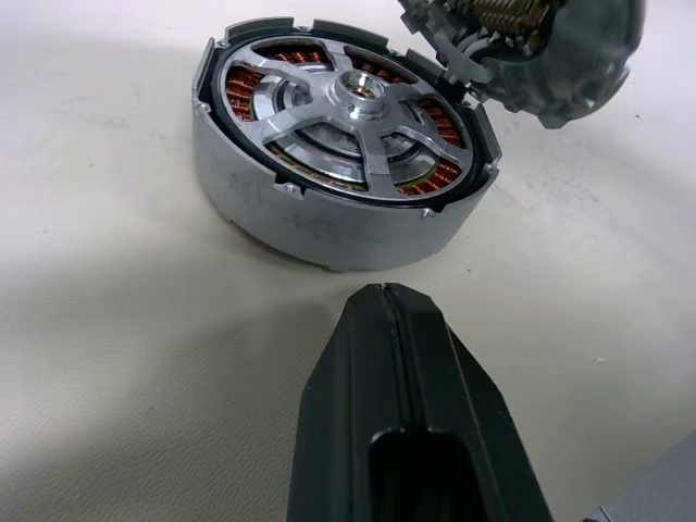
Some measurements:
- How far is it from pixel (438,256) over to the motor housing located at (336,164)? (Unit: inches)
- The distance is about 1.9 in.
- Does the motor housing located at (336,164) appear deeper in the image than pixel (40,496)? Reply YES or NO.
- YES
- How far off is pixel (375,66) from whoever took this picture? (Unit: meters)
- I'd estimate 0.149 m.
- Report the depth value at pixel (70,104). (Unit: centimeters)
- Roughly 13.6 cm from the viewpoint.
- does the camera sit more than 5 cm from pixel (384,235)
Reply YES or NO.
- YES
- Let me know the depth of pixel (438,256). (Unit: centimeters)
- Estimated at 13.9 cm.
